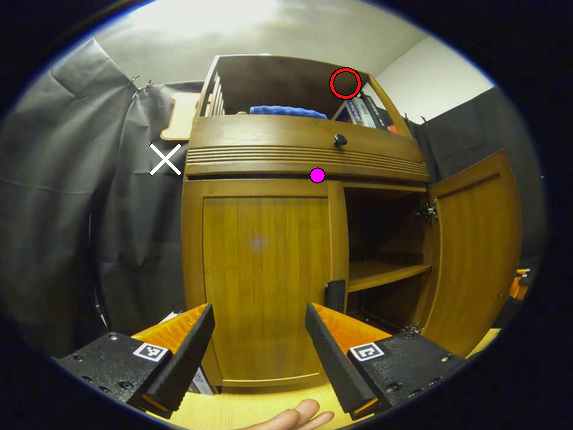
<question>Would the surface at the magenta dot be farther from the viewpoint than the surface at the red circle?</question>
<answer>nope</answer>
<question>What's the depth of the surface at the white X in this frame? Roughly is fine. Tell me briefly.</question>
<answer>About 58 cm.</answer>
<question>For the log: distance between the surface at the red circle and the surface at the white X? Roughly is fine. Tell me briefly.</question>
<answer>It comes to 78 cm.</answer>
